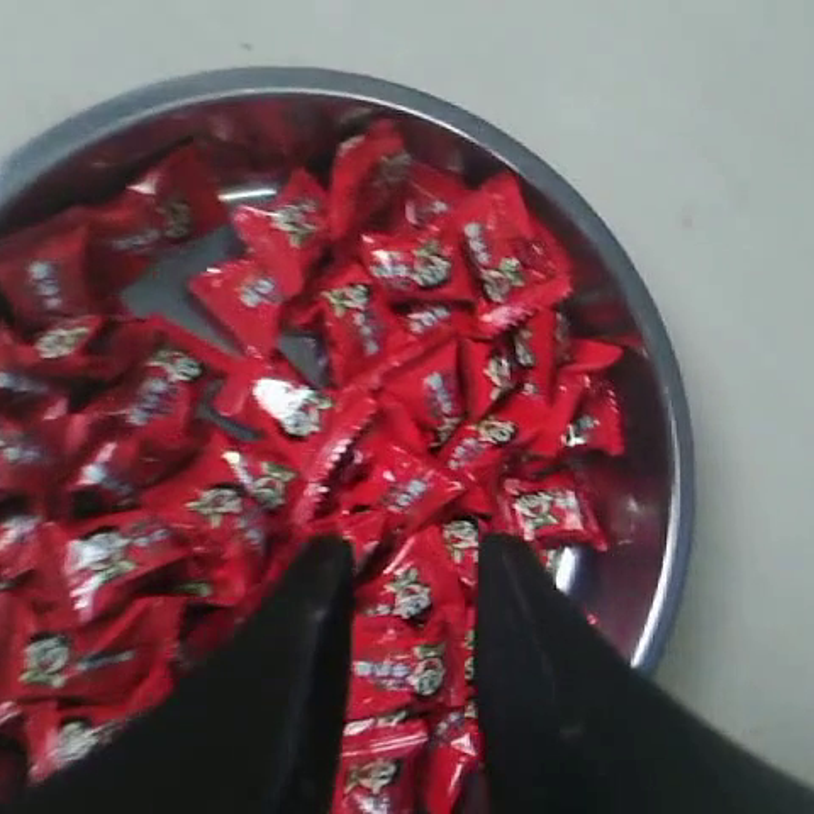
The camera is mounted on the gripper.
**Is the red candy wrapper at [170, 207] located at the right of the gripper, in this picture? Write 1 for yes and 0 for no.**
0

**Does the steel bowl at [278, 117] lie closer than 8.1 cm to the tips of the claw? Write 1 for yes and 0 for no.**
0

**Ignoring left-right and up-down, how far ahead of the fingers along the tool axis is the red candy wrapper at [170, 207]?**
14.4 cm

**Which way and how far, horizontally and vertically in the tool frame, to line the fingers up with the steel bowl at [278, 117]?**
left: 3.9 cm, up: 5.6 cm

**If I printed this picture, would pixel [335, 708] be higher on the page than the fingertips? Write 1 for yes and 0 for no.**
0

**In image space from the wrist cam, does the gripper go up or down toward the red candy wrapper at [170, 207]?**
up

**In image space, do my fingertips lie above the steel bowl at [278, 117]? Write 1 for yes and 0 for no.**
0

